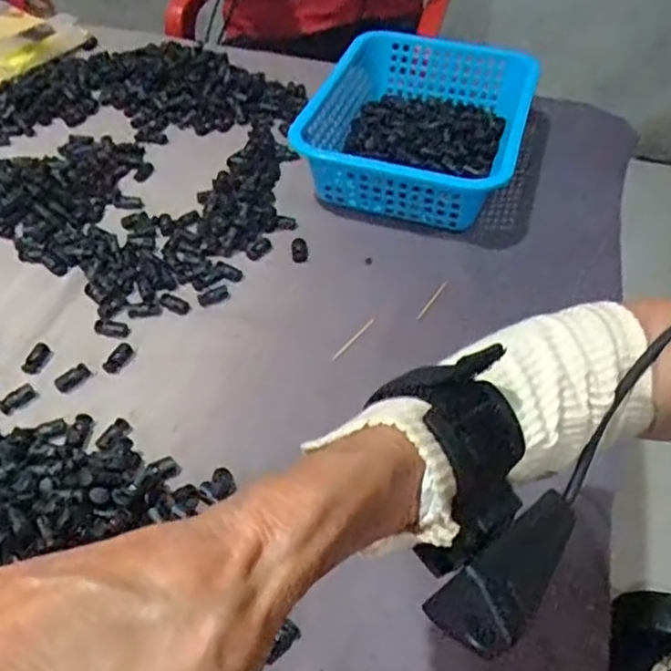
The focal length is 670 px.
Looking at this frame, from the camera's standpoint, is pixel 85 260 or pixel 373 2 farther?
pixel 373 2

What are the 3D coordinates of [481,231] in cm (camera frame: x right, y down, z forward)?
(15.0, -10.7, 68.4)

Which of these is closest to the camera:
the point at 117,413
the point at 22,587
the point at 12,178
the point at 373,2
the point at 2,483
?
the point at 22,587

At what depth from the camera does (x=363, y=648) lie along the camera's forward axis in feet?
1.345

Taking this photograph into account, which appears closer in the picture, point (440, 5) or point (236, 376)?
point (236, 376)

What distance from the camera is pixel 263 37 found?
3.668 feet

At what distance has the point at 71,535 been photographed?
41.3 cm

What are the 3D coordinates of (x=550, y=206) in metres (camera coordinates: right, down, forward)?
(0.237, -0.142, 0.736)

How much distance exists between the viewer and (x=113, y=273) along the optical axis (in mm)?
616

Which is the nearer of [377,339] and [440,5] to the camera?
[377,339]

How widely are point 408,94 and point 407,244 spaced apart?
28.0cm

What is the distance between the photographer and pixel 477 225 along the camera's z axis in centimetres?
67.8

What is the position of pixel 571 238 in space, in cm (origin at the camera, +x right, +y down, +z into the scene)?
(27.1, -11.2, 76.6)

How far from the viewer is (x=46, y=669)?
0.468 feet

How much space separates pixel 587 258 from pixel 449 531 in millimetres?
641

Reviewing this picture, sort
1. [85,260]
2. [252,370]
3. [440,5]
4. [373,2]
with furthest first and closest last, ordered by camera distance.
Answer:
[440,5], [373,2], [85,260], [252,370]

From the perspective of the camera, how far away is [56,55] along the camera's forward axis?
0.905 meters

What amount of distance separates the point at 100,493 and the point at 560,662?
0.305m

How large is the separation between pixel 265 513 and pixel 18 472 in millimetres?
330

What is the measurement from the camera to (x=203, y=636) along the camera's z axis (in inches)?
6.11

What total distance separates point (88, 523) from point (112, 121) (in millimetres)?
564

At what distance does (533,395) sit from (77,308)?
45.1 cm

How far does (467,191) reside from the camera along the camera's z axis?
0.622 meters
